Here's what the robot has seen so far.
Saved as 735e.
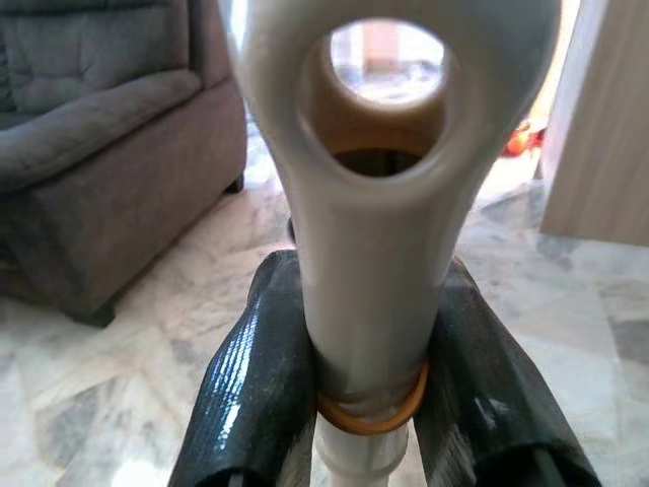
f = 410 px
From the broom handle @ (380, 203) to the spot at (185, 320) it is 1187 millimeters.
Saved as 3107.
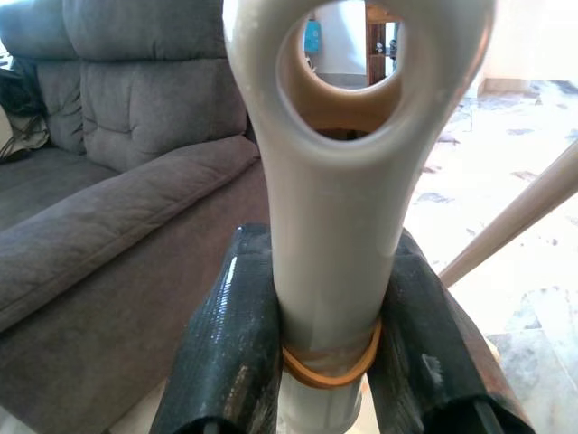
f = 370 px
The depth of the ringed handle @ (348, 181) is 66 millimeters.
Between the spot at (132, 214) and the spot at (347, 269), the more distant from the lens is the spot at (132, 214).
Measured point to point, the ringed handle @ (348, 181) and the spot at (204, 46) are 838 millimeters apart.
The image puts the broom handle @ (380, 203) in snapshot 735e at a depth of 68 millimeters.
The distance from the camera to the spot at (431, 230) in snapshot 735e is 73 millimeters.
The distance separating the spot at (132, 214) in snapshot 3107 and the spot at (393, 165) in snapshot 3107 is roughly 702 millimeters.
